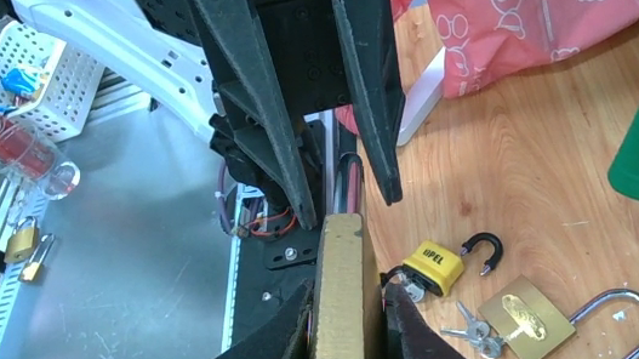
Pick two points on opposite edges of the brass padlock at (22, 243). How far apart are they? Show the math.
True span ≈ 6.6 cm
Edges: (13, 262), (35, 218)
Apparent span = √((35 - 13)² + (262 - 218)²) = 49 px
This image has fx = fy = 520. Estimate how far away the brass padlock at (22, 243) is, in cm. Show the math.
Depth = focal length × true span / apparent span = 520 × 6.6 / 49 = 70.0 cm
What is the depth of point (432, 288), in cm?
47.4
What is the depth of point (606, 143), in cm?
50.5
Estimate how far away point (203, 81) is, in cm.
47.3
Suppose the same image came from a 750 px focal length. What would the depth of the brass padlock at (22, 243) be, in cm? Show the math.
Depth = focal length × true span / apparent span = 750 × 6.6 / 49 = 101.0 cm
